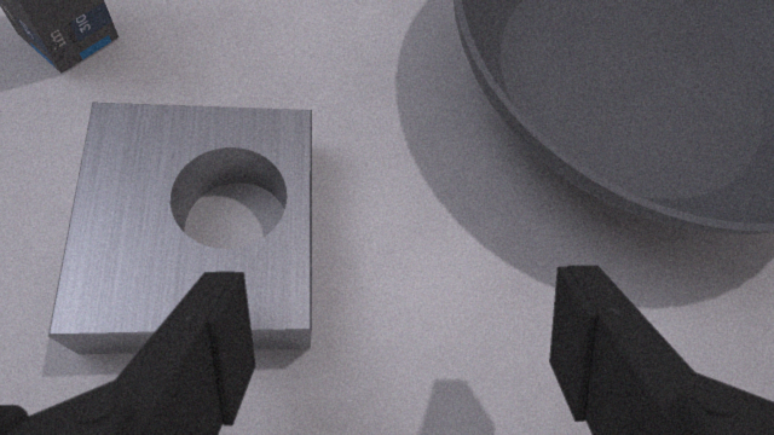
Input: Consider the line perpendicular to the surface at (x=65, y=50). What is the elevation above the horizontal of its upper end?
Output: 0°
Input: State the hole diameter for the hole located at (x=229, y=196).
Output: 2.9 centimeters
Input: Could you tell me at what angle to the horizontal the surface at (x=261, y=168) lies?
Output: 90°
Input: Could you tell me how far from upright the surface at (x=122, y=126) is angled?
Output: 90°
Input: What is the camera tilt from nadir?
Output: 26°
